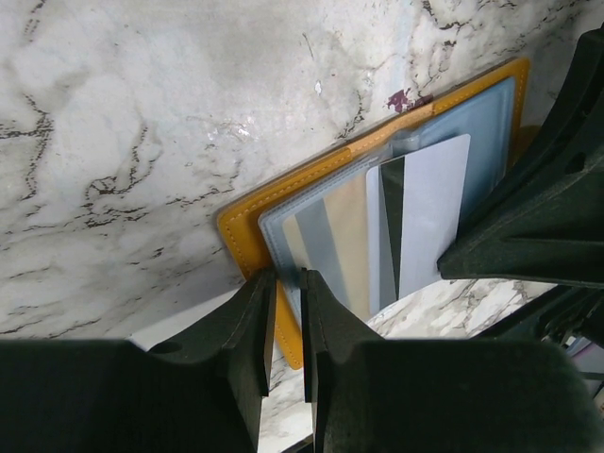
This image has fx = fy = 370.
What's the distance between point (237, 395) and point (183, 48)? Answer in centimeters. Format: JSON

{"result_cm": 9.2}

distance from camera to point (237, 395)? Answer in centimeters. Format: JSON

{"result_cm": 6.6}

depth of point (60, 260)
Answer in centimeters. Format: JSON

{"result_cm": 11.3}

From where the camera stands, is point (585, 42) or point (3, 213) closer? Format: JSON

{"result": "point (3, 213)"}

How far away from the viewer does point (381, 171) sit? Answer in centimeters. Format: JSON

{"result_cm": 14.8}

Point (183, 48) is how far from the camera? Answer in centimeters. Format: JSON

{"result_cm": 10.3}

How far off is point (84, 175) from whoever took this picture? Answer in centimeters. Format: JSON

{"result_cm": 10.5}

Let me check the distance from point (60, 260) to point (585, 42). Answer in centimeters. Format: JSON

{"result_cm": 21.4}

